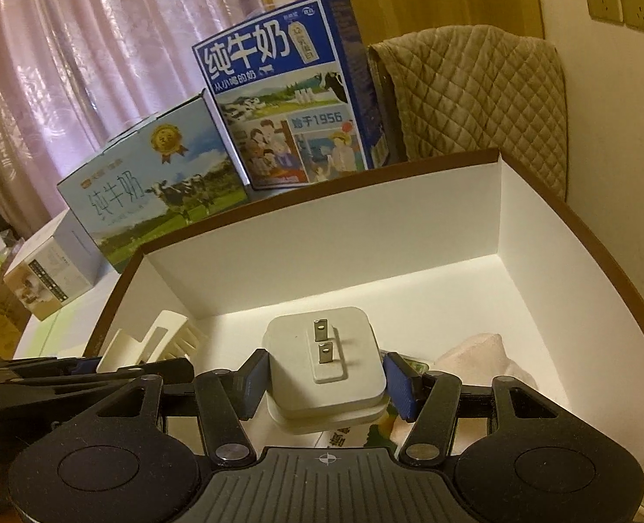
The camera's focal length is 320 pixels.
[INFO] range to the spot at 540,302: 22 cm
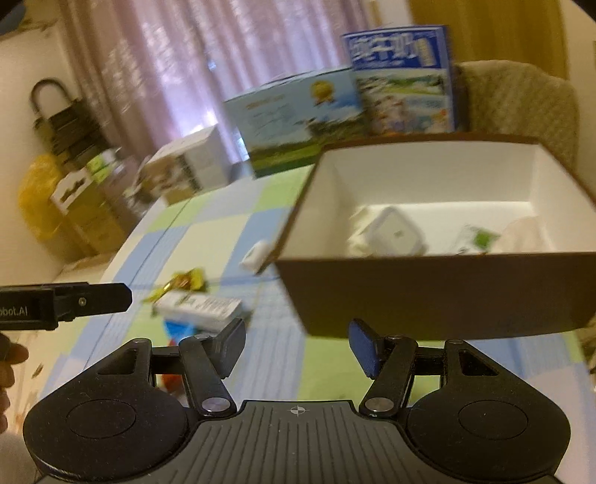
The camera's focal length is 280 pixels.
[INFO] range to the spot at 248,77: 128 cm
